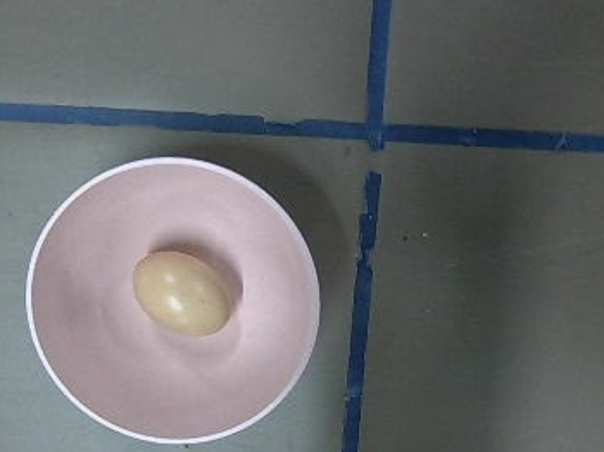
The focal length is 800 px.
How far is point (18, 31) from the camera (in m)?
0.439
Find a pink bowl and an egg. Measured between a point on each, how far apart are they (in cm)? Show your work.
Pink bowl: pixel (157, 385), depth ≈ 45.8 cm
Egg: pixel (180, 292), depth ≈ 43.4 cm
Difference across the image ≈ 5.5 cm
Depth difference = 45.8 - 43.4 = 2.4 cm
Distance = √(difference across the image² + depth difference²) = √(5.5² + 2.4²) = 6.0 cm
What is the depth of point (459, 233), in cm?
46.1
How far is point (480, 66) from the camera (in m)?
0.438
